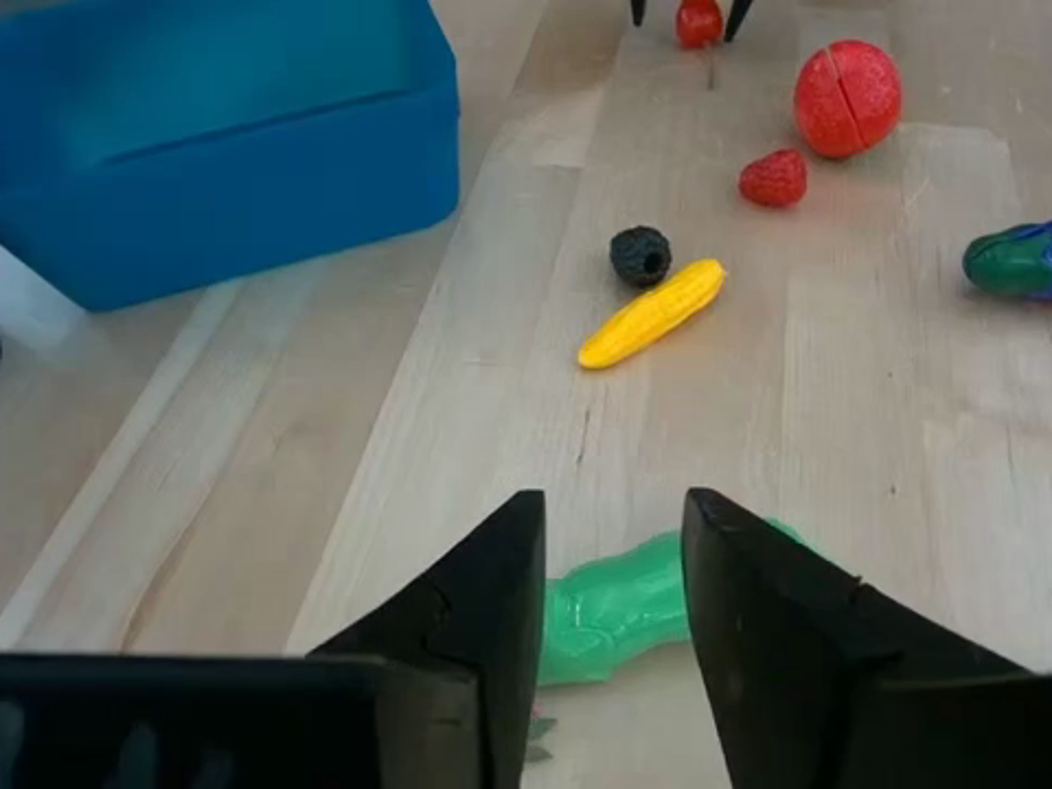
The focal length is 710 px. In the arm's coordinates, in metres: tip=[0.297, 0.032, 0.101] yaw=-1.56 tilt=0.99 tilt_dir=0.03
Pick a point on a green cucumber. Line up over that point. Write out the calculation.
Green cucumber: at (625, 614)
Spot straight below the gripper: (589, 704)
Offset right in the image ≈ 0.009 m
Offset up in the image ≈ 0.016 m
Image right, in the arm's axes = (cos(yaw), sin(yaw)) = (cos(-1.56), sin(-1.56)) = (0.011, -1.000)
Image up, in the arm's axes = (-sin(yaw), cos(yaw)) = (1.000, 0.011)
Move = offset right × image right + offset up × image up = 0.009 × (0.011, -1.000) + 0.016 × (1.000, 0.011) = (0.016, -0.009) m
Goal = tip + move = (0.297, 0.032) + (0.016, -0.009) = (0.313, 0.023) m
Distance to move = √(0.016² + (-0.009)²) = 0.018 m
Lined up before moving (within 0.02 m)? 0.018 < 0.02, so yes
